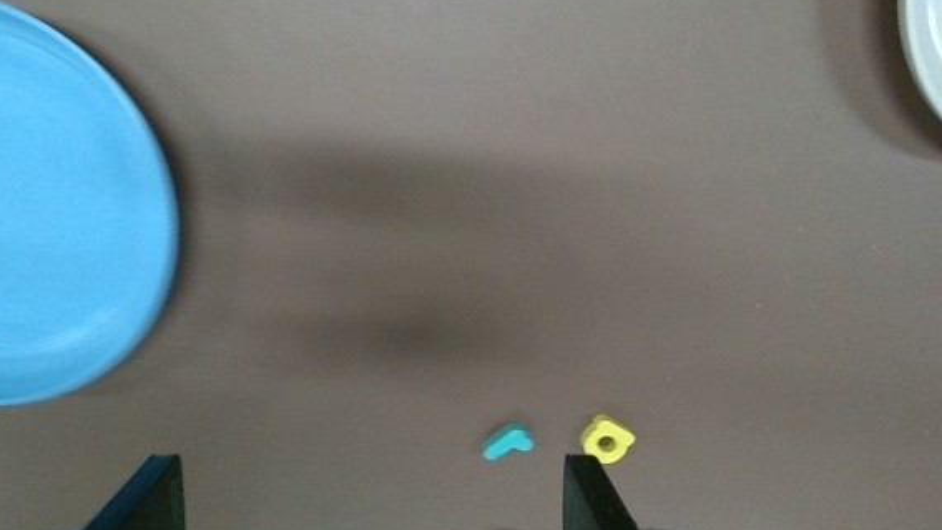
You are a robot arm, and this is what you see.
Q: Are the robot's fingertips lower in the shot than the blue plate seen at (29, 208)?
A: yes
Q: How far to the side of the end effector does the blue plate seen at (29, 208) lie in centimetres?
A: 18.1 centimetres left
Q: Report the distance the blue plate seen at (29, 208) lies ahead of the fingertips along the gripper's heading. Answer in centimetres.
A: about 15.7 centimetres
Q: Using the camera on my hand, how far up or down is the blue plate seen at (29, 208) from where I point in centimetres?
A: 5.7 centimetres up
